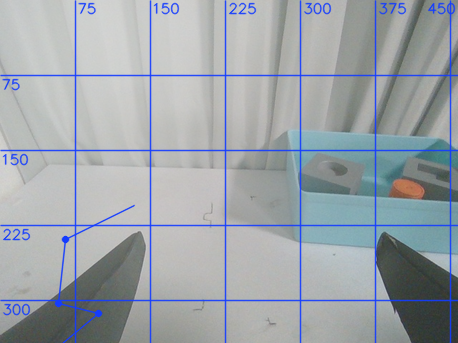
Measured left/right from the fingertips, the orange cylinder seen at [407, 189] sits 0.278 m right.
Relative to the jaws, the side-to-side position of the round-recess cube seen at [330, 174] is 0.167 m right.
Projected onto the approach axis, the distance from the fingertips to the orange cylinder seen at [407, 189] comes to 0.305 m.
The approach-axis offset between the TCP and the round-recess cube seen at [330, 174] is 0.349 m.
